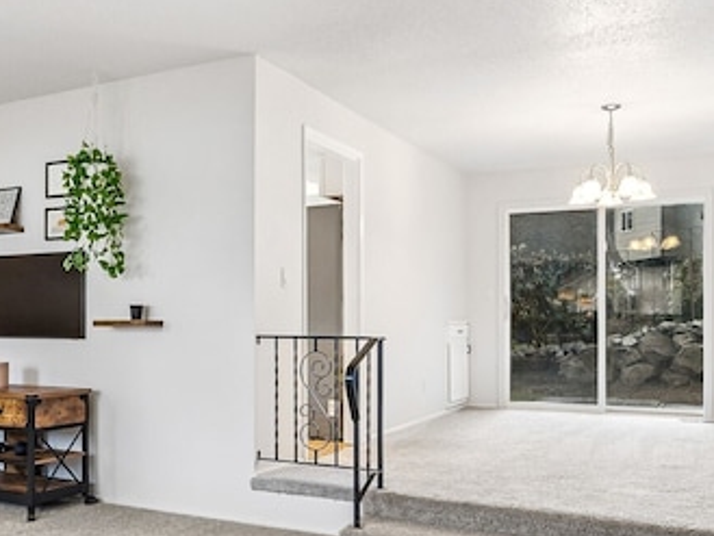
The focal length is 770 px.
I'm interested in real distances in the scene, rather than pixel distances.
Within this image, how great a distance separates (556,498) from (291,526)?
1499 millimetres

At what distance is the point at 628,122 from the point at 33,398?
4917mm

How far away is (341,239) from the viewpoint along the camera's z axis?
672 cm

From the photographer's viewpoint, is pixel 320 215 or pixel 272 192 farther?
pixel 320 215

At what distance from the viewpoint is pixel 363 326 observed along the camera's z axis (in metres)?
5.97

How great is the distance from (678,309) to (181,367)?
17.3ft

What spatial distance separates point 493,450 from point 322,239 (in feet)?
8.02

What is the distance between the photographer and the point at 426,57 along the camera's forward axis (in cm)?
475

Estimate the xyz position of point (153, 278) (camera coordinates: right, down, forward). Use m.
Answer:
(-1.32, 0.07, 4.90)

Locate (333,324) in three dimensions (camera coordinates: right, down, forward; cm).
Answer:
(-22, 51, 689)

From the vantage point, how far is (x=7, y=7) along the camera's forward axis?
3816 mm

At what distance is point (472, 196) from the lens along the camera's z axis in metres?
8.66

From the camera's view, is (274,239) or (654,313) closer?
(274,239)

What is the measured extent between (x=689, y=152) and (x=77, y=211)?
18.9ft

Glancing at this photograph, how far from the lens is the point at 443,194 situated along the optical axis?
7.95 m

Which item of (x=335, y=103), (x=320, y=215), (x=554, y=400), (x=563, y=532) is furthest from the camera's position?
(x=554, y=400)

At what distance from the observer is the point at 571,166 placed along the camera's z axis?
8.20 metres

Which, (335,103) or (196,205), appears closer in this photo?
(196,205)

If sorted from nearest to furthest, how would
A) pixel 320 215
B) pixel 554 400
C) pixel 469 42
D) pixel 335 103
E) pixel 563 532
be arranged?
pixel 563 532 < pixel 469 42 < pixel 335 103 < pixel 320 215 < pixel 554 400

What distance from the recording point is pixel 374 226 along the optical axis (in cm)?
635

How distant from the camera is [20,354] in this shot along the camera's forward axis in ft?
17.8

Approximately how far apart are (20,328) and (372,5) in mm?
3336

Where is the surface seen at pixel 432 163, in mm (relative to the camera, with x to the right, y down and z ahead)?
(723, -997, 7674)
